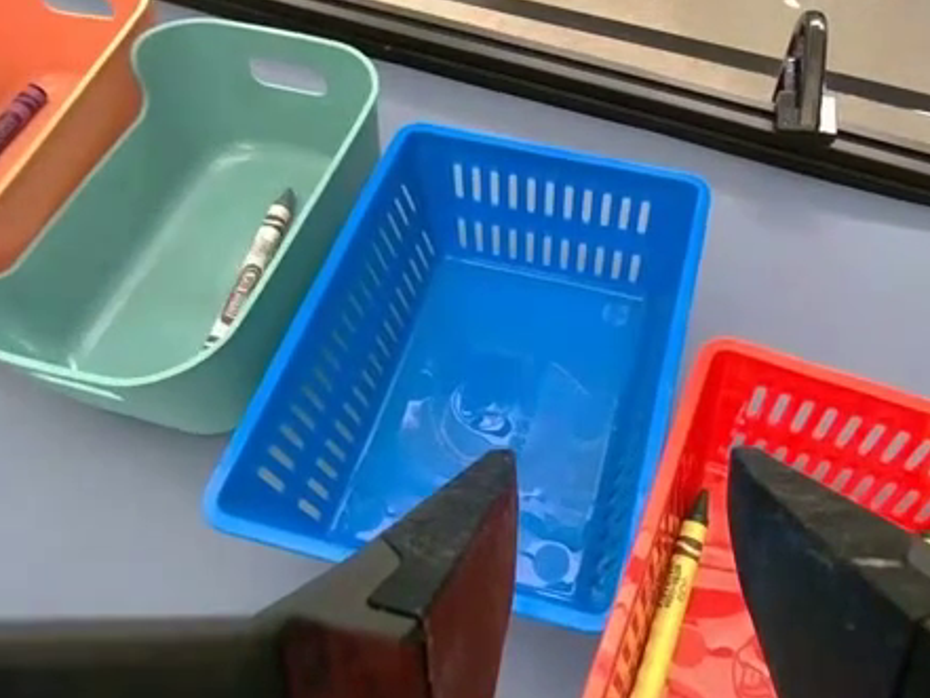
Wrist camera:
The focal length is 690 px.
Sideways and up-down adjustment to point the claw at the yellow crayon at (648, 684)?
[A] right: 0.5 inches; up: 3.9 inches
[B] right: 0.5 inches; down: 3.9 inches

[B] right: 0.5 inches; down: 3.9 inches

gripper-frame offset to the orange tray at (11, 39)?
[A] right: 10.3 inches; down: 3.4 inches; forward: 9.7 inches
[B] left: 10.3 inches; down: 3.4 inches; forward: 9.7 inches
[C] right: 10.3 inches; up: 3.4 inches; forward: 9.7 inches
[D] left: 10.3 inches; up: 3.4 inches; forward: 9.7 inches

[D] left: 10.3 inches; up: 3.4 inches; forward: 9.7 inches

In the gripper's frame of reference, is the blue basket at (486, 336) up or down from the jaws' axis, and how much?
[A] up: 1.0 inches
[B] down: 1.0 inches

[B] down: 1.0 inches

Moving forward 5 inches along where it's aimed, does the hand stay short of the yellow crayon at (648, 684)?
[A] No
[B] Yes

[A] No

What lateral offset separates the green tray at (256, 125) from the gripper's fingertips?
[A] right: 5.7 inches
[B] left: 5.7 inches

[B] left: 5.7 inches

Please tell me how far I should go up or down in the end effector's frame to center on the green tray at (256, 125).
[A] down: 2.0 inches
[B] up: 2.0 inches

[B] up: 2.0 inches

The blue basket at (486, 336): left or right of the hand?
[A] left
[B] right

[A] left

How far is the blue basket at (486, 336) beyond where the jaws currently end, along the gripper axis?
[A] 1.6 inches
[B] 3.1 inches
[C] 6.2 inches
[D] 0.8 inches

[C] 6.2 inches

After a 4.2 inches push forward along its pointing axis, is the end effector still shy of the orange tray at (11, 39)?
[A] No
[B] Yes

[B] Yes

